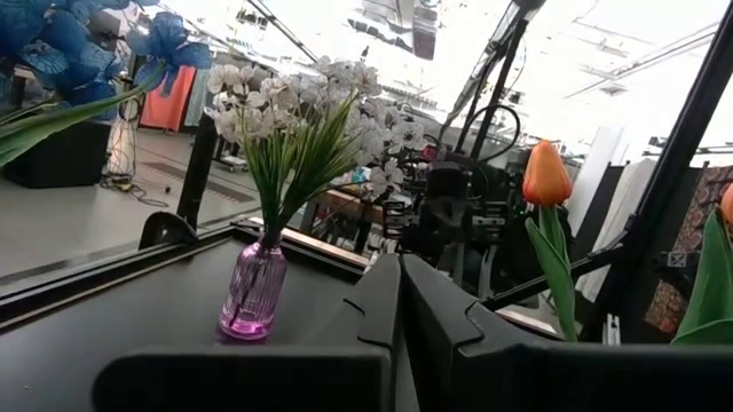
**Question:** What's the camera depth reading for pixel <197, 197>? Answer in mm. Digits only.
**Answer:** 2745

**Question:** Need to know the nearer one: pixel <76, 87> or pixel <0, 228>.
**Answer:** pixel <76, 87>

**Question:** How far away does pixel <344, 96> sit from the point where this was shot? Answer in mm. Digits only.
**Answer:** 373

**Question:** how far away is pixel <309, 301> from the camera in this shot
Answer in mm. Digits only.
**Answer:** 585

**Question:** i need the depth for pixel <339, 112>
Answer in mm. Digits only.
**Answer:** 379

**Question:** Depth reading at pixel <236, 365>? Answer in mm. Digits only.
**Answer:** 35

**Question:** Roughly how far is pixel <236, 365> from pixel <309, 301> in the actual scene? Answer in mm. Digits only.
**Answer:** 571

